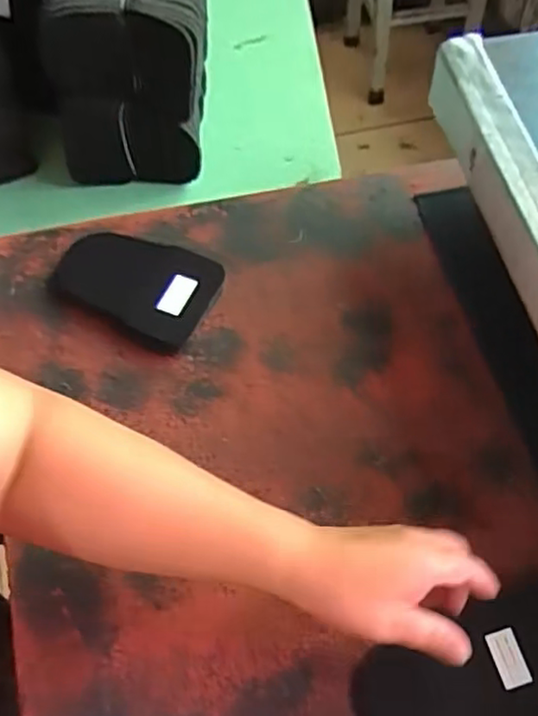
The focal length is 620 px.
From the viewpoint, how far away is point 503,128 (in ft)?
1.778

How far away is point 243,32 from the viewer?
0.966 metres

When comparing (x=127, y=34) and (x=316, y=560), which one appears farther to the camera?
(x=127, y=34)

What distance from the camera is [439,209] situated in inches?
26.88

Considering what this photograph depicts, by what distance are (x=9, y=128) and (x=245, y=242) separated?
296 millimetres

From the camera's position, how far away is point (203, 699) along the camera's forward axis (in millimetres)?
412

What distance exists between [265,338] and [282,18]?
548 millimetres

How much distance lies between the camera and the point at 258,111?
0.893 metres

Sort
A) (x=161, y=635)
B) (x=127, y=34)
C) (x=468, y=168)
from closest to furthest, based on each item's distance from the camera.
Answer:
(x=161, y=635) → (x=468, y=168) → (x=127, y=34)

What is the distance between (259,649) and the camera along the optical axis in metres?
0.432

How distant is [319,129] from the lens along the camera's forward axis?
84.3 cm

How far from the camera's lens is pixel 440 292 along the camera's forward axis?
1.986ft

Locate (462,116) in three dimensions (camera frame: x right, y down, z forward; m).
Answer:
(0.163, -0.187, 0.565)

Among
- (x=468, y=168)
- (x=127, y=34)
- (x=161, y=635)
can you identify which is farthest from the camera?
(x=127, y=34)

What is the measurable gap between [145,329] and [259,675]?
12.39 inches

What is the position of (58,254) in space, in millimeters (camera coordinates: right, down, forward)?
(-195, -85, 656)

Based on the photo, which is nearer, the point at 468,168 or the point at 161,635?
the point at 161,635

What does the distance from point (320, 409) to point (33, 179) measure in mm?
467

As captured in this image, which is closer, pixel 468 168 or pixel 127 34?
pixel 468 168

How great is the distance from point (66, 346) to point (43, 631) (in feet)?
0.847

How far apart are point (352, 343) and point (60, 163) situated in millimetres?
421

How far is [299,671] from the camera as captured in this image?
1.377 ft

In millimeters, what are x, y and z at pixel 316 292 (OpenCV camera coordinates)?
(48, -53, 619)
